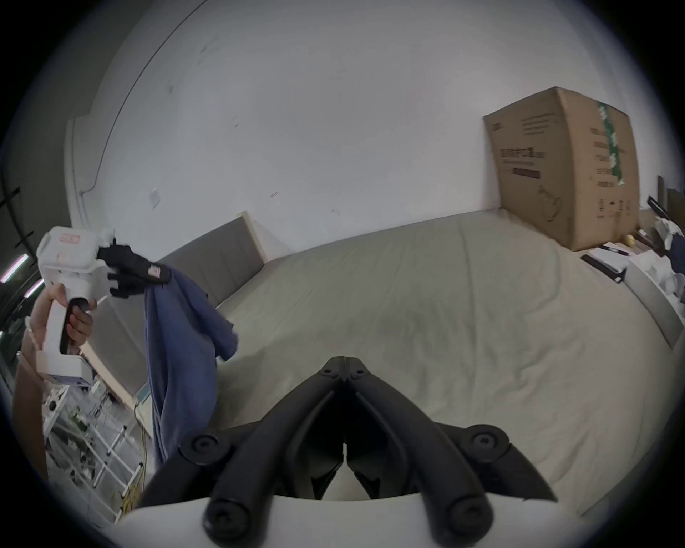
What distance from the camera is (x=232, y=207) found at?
1235mm

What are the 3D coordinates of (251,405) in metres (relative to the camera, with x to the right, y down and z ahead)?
(-0.181, 0.262, 0.325)

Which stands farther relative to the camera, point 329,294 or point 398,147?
point 398,147

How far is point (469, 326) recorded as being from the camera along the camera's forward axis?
333 millimetres

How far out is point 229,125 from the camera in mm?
942

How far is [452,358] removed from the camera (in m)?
0.29

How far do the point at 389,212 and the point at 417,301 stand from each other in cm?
70.6

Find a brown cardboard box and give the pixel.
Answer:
[563, 166]

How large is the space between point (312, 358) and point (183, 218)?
1777mm

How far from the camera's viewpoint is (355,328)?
45.2 cm

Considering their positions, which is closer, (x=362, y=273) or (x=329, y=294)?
(x=329, y=294)

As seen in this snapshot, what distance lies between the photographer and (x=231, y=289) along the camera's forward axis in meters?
1.01

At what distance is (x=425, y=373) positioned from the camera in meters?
0.29

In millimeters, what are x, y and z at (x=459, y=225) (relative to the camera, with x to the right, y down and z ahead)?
(512, -214, 780)

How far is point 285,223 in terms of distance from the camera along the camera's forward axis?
1.21 m

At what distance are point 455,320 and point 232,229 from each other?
1211 mm

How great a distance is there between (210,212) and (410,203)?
140.2 cm

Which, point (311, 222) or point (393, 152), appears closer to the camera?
point (393, 152)
